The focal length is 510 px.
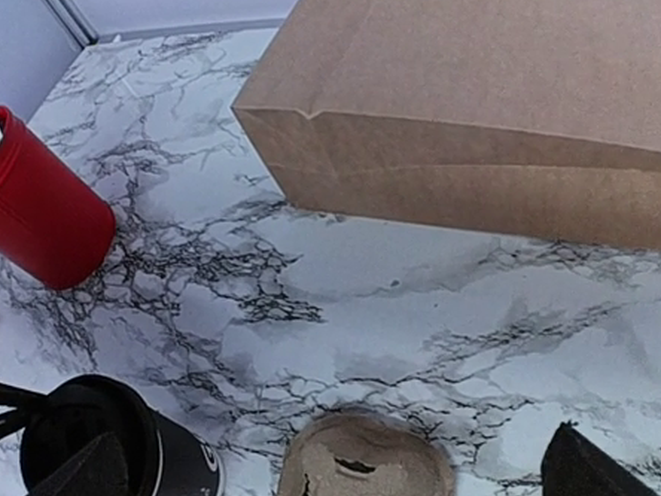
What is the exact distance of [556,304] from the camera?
31.0 cm

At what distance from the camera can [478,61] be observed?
0.912 ft

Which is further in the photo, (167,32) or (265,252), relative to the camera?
(167,32)

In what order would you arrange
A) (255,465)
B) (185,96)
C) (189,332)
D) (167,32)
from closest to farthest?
(255,465) → (189,332) → (185,96) → (167,32)

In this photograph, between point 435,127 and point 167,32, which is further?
point 167,32

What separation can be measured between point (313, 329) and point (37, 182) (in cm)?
25.6

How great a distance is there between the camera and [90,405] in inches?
9.09

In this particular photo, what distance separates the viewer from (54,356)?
0.414m

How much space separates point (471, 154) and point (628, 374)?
16.7 cm

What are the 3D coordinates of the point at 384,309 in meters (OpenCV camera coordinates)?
(0.037, 0.041, 0.347)

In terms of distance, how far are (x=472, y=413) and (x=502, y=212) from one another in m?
0.132

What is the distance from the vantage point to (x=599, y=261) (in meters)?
0.314

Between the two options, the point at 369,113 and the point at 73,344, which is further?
the point at 73,344

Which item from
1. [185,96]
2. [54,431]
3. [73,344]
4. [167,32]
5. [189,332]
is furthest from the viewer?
[167,32]

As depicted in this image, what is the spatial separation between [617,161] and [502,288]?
4.66 inches

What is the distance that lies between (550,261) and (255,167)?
26.1 centimetres

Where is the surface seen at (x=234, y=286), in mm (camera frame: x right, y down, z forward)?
(-74, 30, 393)

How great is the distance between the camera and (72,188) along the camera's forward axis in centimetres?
42.0

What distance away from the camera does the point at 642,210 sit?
0.286m

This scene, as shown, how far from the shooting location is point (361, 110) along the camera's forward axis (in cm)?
28.0

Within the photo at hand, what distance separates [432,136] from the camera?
10.94 inches

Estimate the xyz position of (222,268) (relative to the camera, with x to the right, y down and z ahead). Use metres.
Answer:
(-0.086, 0.017, 0.405)

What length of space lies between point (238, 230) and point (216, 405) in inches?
5.78
